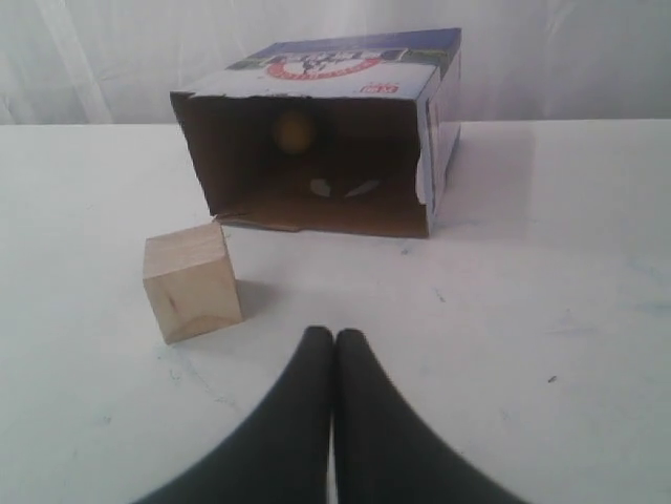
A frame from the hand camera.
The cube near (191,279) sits 11.1 inches from the gripper's fingertips.
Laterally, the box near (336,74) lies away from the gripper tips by 0.3 inches to the right.
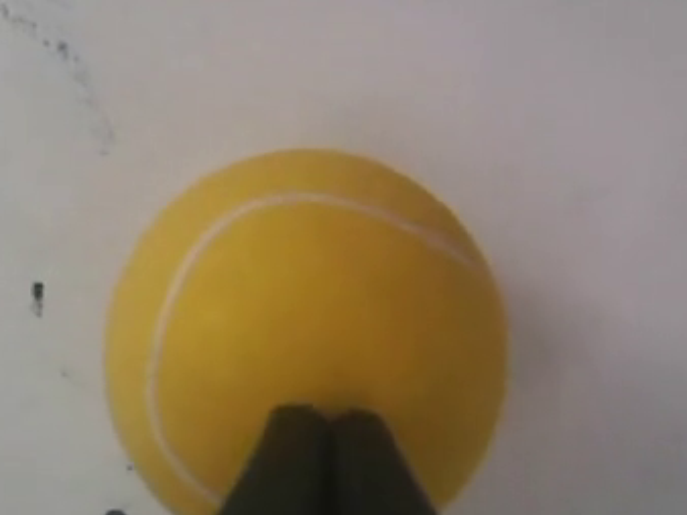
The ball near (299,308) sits 0.9 inches from the gripper's fingertips.
